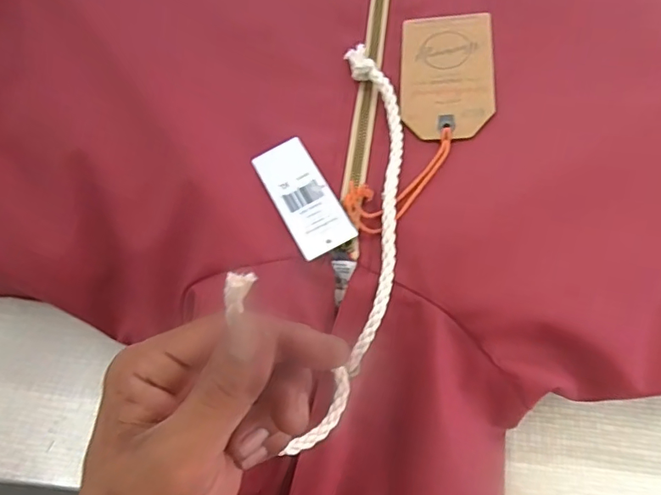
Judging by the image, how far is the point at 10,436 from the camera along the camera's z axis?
337 mm

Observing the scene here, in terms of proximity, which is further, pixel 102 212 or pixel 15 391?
pixel 15 391

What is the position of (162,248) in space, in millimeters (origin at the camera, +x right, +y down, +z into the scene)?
(-94, 1, 286)

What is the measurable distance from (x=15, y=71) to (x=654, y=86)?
0.382 metres

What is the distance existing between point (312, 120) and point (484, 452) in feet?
0.770

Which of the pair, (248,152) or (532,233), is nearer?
(532,233)

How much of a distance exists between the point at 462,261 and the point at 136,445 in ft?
0.616

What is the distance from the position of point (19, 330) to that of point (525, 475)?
0.363m

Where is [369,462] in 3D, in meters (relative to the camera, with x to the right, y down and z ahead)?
(0.023, 0.128, 0.294)

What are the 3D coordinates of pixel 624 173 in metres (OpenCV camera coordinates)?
(0.164, -0.041, 0.282)

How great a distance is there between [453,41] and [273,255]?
190mm

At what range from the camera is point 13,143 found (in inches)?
11.94

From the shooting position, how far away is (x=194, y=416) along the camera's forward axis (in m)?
0.173

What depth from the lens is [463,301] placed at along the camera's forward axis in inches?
11.01

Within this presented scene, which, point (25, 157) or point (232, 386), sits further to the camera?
point (25, 157)

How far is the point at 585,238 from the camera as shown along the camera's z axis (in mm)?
276

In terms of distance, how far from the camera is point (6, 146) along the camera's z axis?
30.3cm

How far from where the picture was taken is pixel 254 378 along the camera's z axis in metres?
0.178

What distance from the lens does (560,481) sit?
303 mm

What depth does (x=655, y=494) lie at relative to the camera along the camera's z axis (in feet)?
0.970

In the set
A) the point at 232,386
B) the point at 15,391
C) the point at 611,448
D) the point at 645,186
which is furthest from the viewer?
the point at 15,391

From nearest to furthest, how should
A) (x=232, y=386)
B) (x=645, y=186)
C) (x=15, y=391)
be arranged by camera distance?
(x=232, y=386)
(x=645, y=186)
(x=15, y=391)

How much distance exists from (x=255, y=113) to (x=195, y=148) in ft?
0.161
